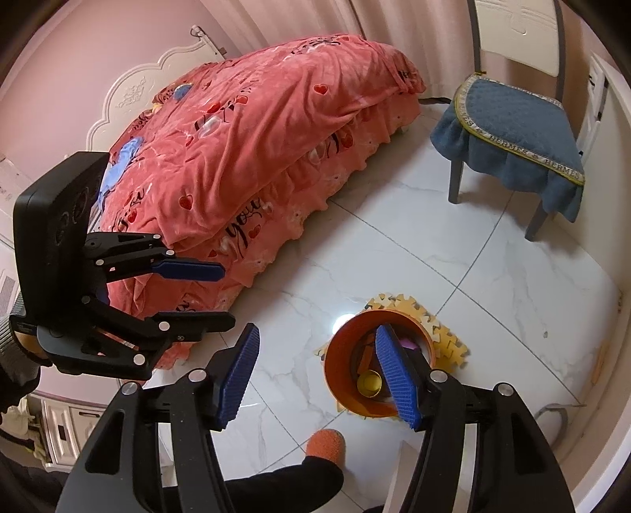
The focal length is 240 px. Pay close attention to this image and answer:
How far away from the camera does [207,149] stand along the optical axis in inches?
23.67

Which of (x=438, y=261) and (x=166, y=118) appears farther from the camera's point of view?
(x=166, y=118)

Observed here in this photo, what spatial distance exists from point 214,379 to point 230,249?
29.23 inches

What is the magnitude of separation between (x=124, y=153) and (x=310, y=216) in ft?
5.19

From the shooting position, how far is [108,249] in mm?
140

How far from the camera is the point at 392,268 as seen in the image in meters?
0.83

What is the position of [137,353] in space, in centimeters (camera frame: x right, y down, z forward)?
(-9.3, 4.5, 9.7)

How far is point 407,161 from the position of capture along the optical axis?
3.222 feet

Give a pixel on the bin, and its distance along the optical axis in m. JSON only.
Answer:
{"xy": [338, 367], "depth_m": 0.533}

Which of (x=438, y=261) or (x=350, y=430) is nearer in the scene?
(x=350, y=430)

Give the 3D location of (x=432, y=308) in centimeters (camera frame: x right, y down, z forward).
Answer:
(38.4, 12.9, 72.0)

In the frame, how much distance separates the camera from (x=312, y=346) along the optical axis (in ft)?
2.72

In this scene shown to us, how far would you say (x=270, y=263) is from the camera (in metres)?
1.03

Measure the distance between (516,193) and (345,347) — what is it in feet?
3.04

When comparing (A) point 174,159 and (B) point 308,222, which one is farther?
(B) point 308,222

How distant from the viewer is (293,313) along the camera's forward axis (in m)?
0.90

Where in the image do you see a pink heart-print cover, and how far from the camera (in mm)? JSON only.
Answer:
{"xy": [243, 157], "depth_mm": 613}

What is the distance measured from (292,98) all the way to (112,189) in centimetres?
147.9

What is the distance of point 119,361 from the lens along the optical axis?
0.09 m
